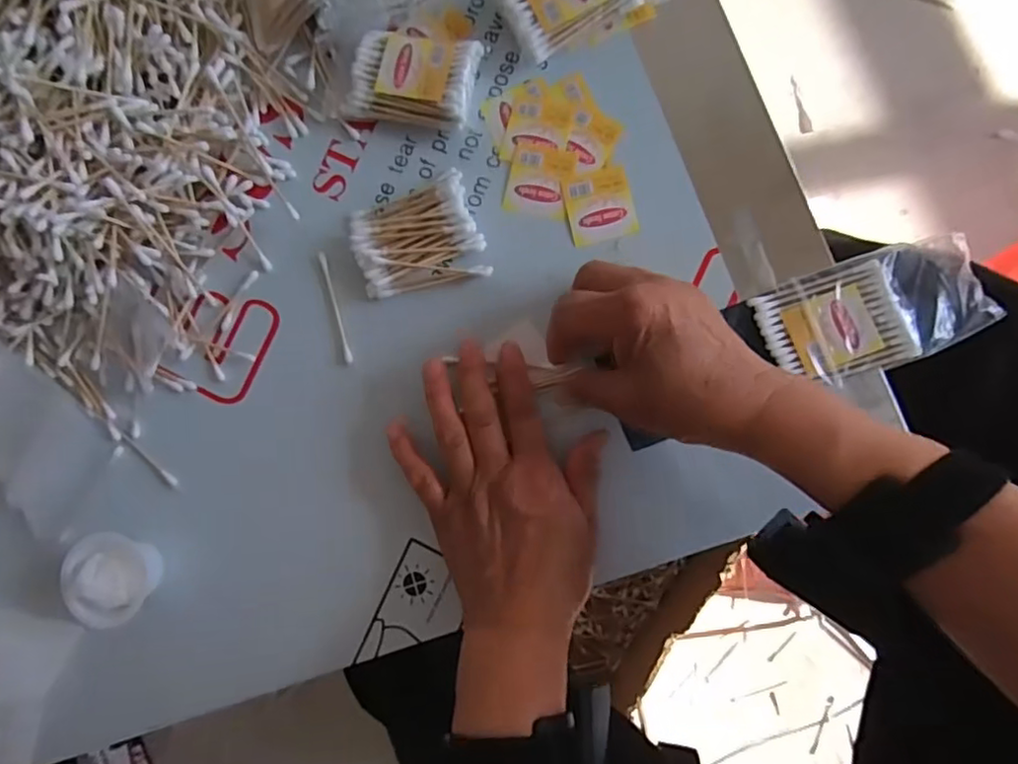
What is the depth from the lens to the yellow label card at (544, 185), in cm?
37.9
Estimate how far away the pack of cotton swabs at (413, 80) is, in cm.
38.5
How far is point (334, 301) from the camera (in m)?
0.385
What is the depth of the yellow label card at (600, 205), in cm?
37.2
